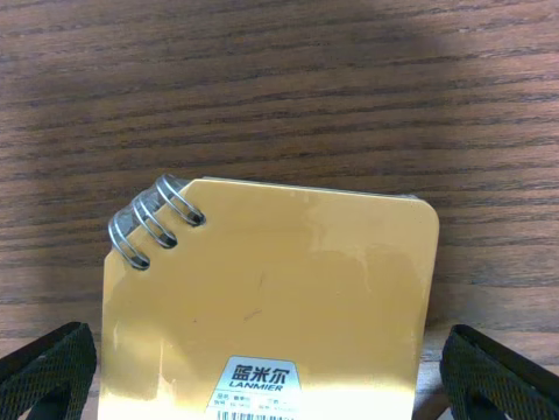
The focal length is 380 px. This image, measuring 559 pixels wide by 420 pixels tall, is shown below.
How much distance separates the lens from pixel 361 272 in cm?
9.1

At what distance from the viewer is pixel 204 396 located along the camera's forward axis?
0.09 meters

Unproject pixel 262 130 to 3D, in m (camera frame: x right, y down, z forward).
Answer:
(-0.005, -0.021, 0.102)

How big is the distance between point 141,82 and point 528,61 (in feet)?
0.34

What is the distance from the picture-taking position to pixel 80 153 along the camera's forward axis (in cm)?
10.3

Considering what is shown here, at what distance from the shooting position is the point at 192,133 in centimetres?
10.2

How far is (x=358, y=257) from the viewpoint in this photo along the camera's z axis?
3.57 inches

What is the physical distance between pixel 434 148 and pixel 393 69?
2.4cm

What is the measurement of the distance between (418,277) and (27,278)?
0.11m

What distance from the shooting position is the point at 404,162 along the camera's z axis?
0.10 m

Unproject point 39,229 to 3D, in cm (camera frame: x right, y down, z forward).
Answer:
(-6.9, 0.5, 10.5)

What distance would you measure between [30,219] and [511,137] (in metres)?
0.13

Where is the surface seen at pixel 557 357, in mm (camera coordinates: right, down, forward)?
(77, 41, 107)

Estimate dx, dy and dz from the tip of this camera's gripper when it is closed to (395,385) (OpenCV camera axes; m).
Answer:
(0.034, 0.010, 0.000)

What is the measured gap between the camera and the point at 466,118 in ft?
0.33

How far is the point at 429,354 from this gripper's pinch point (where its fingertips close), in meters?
0.05

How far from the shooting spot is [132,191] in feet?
0.34

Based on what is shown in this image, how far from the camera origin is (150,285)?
8.9cm

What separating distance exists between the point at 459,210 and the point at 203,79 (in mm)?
77

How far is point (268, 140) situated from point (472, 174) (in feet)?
0.18

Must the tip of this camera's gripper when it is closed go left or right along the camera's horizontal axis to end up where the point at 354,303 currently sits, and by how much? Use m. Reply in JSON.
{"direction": "right", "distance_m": 0.023}
